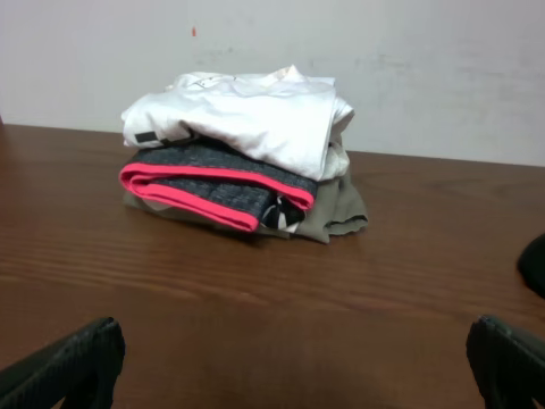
For the spot at (140, 230) versus the spot at (302, 173), the deeper object is the spot at (140, 230).
The distance from the camera to the spot at (176, 303) is 31.9 cm.
The spot at (93, 298) lies at roughly 32.4 cm from the camera.
From the camera's viewpoint, the closer of the spot at (63, 191) and the spot at (223, 100) is the spot at (223, 100).
Along the camera's viewing axis, the spot at (217, 117) is 34.1 cm out.
The direct distance between the spot at (217, 117) and the spot at (140, 230) works out to 15.6 cm.
